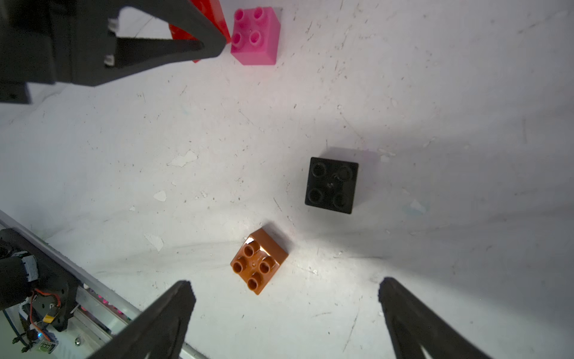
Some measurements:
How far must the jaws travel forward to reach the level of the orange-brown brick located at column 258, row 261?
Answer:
4.7 cm.
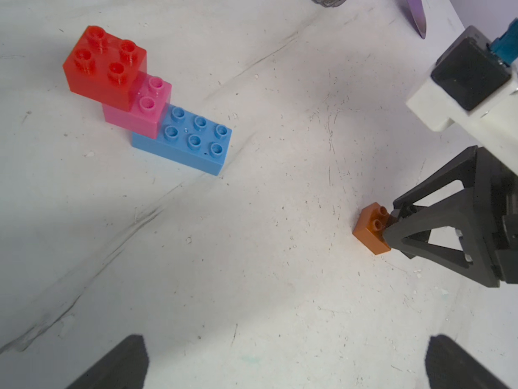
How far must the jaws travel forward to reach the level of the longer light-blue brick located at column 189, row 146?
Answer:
13.0 cm.
